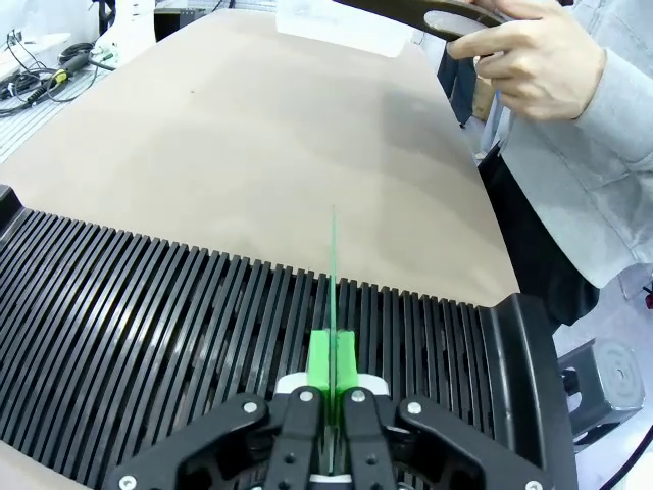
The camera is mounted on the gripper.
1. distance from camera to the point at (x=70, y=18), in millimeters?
2204
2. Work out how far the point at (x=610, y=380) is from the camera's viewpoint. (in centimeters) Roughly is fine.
81
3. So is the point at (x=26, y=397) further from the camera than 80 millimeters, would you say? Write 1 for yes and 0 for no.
1
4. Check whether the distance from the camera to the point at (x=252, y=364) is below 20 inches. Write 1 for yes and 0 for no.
1
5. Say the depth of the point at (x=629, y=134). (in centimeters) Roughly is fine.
21
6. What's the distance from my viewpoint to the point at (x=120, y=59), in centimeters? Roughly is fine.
78
